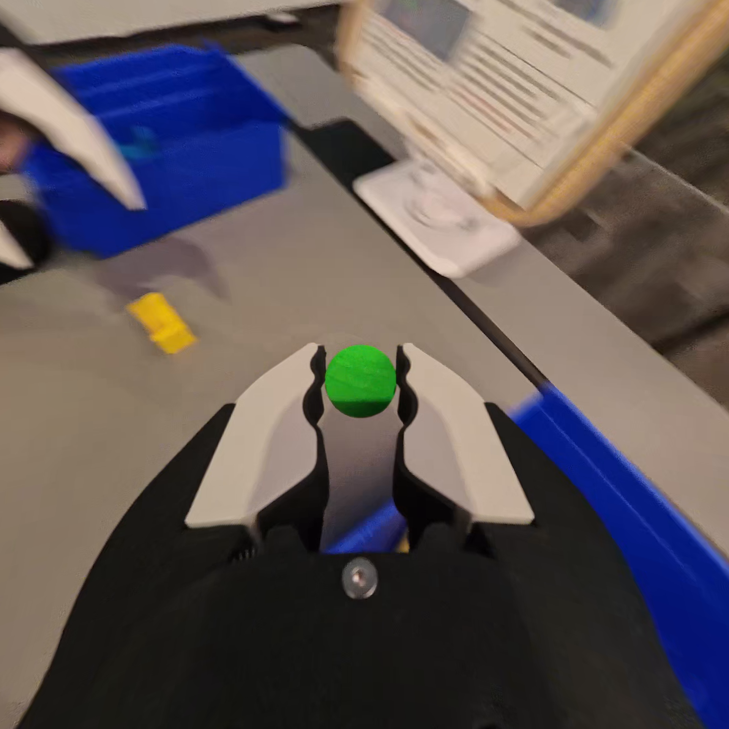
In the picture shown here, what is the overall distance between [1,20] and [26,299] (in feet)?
0.95

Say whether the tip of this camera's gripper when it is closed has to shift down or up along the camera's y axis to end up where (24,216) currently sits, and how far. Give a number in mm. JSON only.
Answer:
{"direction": "up", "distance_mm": 179}

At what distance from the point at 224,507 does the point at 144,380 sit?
0.34m

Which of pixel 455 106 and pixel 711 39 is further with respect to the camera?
pixel 455 106

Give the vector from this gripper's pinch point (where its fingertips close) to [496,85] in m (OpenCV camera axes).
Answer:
(0.117, -0.239, 0.124)

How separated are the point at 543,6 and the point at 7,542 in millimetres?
614

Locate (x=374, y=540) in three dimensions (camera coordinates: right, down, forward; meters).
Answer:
(0.009, 0.157, 0.273)

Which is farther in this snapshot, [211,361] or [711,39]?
[211,361]

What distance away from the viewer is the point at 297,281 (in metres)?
0.40

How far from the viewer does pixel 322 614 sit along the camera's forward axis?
0.151 ft

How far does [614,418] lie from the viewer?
1.180ft

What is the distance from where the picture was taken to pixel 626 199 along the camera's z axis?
5.698 ft

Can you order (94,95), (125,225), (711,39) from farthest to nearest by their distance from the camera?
(94,95) → (125,225) → (711,39)

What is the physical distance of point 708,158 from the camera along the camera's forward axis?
2010mm

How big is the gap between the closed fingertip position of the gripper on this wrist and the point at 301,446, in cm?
7.3

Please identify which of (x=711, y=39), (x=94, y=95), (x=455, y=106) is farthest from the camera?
(x=94, y=95)

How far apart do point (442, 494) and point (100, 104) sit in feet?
2.10

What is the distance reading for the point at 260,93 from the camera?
0.40m

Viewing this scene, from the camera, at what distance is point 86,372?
32.8 centimetres

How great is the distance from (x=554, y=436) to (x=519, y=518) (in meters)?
0.25

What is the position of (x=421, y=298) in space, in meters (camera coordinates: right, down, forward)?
(0.076, -0.088, 0.408)

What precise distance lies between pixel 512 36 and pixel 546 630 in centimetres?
38.4

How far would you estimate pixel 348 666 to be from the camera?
0.04 m

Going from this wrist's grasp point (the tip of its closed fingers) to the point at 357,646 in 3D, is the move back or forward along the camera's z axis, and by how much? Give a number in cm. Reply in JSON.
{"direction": "back", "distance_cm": 10.2}

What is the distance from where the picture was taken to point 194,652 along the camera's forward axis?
4.2 centimetres

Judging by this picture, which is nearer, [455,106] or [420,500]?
[420,500]

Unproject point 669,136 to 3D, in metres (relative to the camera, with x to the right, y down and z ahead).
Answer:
(2.095, -1.567, 2.098)
